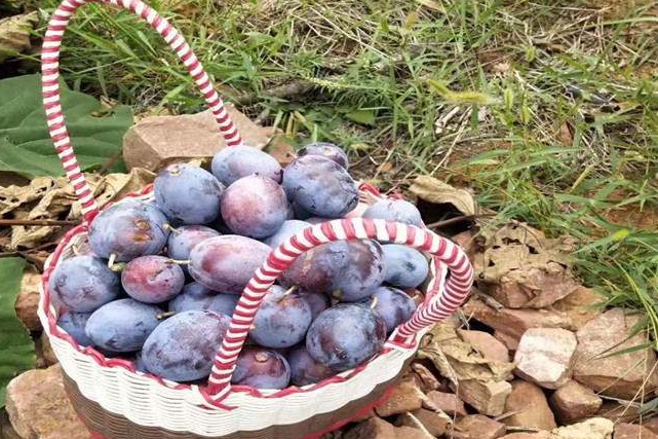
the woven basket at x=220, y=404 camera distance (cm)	69.6
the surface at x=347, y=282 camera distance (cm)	73.0
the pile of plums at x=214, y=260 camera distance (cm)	71.2
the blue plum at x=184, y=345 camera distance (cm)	69.4
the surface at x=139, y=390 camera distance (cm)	70.4
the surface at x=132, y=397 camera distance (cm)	71.2
